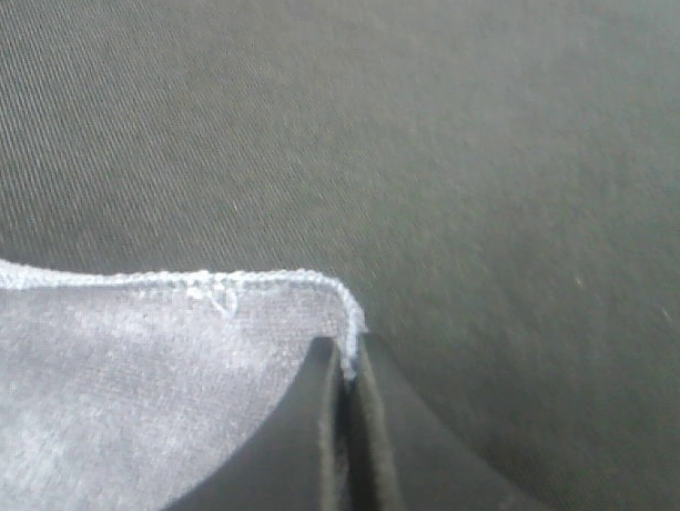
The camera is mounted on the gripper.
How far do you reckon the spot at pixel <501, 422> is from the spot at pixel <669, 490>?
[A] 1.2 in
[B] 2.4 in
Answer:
[B]
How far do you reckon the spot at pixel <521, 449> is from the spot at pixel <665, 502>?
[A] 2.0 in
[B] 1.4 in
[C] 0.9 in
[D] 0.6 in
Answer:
[A]
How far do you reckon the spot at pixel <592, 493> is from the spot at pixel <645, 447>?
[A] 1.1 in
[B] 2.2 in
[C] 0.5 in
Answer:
[A]
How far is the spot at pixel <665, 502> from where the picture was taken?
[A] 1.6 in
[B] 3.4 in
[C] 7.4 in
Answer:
[C]
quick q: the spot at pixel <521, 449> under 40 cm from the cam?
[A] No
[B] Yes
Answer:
[B]
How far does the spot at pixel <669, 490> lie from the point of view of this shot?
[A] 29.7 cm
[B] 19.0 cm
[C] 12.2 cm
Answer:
[B]
